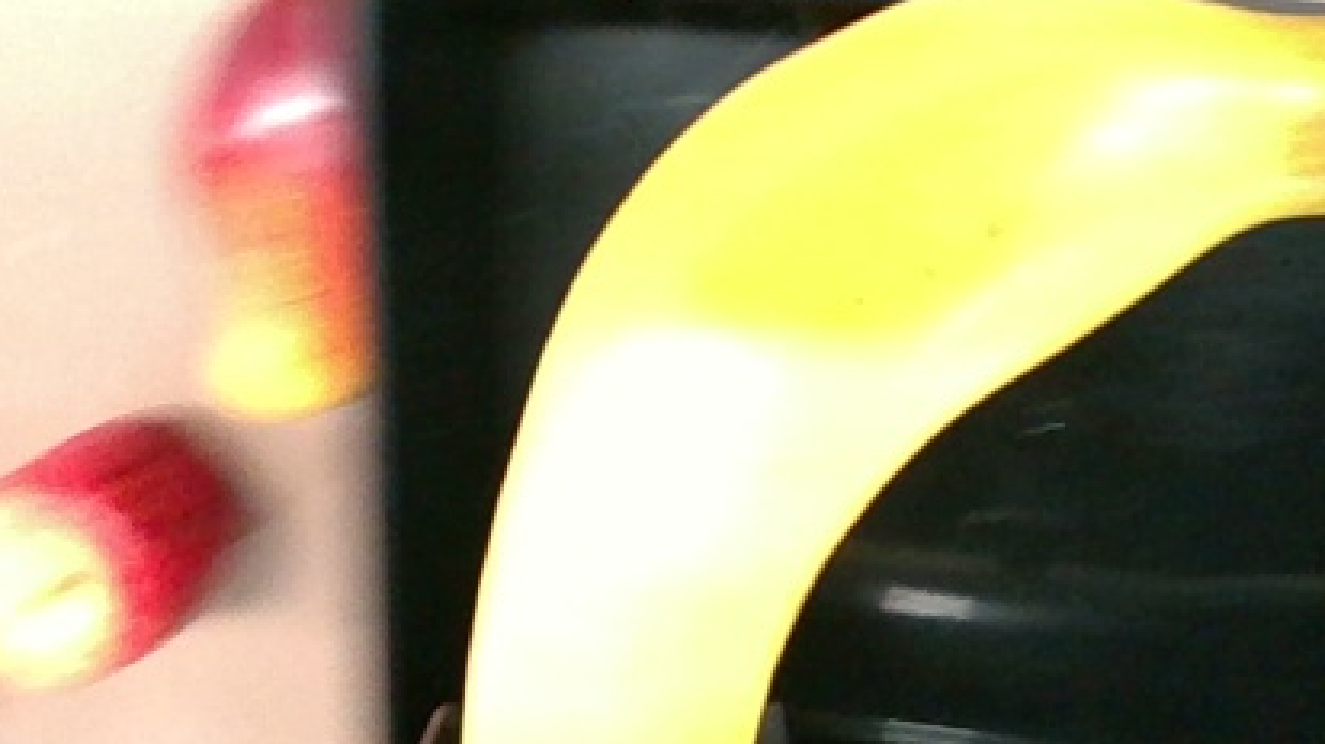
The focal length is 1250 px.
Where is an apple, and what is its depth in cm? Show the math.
Position in the image: (75, 566)
Edge pixels: (27, 466), (141, 656)
Apparent size = sqrt((141 - 27)^2 + (656 - 466)^2) = 222 px
Actual size ≈ 6.2 cm
Distance from the camera = focal length * actual size / apparent size = 1250 * 6.2 / 222 = 34.9 cm
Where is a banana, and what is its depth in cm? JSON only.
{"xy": [928, 197], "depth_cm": 11.2}
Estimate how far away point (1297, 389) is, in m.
0.33
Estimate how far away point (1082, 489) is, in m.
0.35
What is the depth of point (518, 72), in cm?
33.6
